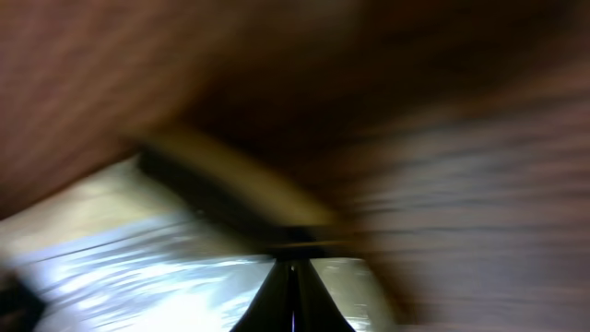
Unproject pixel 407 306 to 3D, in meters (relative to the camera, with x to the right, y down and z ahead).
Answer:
(0.045, 0.055, 0.115)

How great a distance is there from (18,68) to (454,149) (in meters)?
0.143

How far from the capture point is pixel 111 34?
86 millimetres

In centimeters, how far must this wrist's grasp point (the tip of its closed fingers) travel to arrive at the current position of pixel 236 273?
3.1

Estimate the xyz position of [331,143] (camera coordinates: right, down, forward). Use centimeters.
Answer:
(1.1, -0.6, 8.4)

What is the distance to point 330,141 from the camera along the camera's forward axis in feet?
0.276

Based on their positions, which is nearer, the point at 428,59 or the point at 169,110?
the point at 428,59

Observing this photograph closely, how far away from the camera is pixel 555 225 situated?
0.258 ft

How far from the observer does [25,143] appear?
0.128m

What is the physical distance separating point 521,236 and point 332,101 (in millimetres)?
66

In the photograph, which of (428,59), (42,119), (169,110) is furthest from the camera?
(42,119)

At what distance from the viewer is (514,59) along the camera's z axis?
0.200 feet

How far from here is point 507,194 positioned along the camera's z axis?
0.255 ft

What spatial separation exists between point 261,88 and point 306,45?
17 mm

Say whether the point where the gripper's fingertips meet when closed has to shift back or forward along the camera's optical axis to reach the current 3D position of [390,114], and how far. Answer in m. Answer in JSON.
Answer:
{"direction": "back", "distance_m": 0.020}

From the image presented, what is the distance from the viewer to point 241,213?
0.346 feet

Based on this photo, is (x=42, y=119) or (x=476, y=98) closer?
(x=476, y=98)

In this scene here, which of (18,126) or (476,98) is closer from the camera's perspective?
(476,98)

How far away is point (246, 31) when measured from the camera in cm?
7.4

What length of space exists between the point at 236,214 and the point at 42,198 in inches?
4.41

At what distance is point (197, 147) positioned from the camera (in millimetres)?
98

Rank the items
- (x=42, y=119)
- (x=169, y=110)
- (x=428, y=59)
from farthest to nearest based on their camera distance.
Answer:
1. (x=42, y=119)
2. (x=169, y=110)
3. (x=428, y=59)

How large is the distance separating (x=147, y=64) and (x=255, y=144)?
0.040 metres

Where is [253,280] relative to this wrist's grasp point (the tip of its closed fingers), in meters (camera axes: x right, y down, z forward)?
(-0.014, 0.009, 0.019)

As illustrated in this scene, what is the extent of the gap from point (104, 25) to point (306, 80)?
6.1 cm

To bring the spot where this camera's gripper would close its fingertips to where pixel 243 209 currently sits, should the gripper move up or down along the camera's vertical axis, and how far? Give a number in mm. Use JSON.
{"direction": "up", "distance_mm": 19}

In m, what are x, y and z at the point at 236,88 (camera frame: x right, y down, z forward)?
(-0.016, -0.021, 0.083)
